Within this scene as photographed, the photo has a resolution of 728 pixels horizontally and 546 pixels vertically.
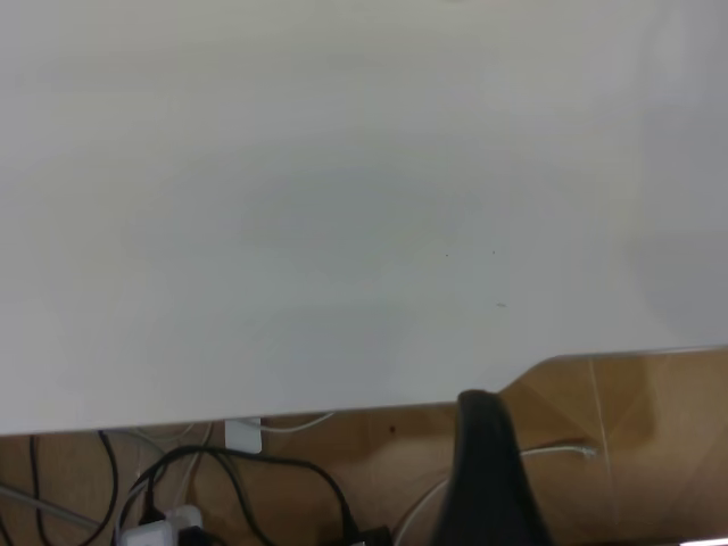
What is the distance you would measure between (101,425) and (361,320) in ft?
0.561

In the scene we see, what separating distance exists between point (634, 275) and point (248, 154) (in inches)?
10.62

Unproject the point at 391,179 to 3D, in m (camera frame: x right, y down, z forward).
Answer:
(0.014, -0.069, 0.474)

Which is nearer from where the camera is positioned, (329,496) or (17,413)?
(17,413)

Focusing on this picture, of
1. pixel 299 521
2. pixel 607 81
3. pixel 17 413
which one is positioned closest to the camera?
pixel 17 413

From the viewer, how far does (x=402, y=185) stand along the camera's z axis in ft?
1.551

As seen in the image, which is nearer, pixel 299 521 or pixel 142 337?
pixel 142 337

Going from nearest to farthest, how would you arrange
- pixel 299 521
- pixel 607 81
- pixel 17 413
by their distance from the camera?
pixel 17 413, pixel 607 81, pixel 299 521

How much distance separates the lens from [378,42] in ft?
1.641

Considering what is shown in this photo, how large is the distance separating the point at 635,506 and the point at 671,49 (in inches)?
42.96

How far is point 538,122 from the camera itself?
48.5 cm

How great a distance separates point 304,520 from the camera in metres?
1.358

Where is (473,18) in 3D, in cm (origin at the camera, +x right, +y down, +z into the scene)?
(7.3, -18.9, 50.5)

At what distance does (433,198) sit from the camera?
1.545ft

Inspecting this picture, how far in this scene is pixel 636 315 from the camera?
0.451 metres

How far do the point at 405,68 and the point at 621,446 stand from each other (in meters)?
1.117

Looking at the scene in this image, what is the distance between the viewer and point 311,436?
1.395m

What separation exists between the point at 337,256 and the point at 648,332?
206 millimetres

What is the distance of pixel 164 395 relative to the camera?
17.11 inches

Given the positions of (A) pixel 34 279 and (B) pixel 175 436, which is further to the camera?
(B) pixel 175 436

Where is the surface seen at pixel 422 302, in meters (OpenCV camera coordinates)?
(0.033, 0.014, 0.452)

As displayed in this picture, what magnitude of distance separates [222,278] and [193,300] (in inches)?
0.91

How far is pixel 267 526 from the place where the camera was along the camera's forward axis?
1.356m
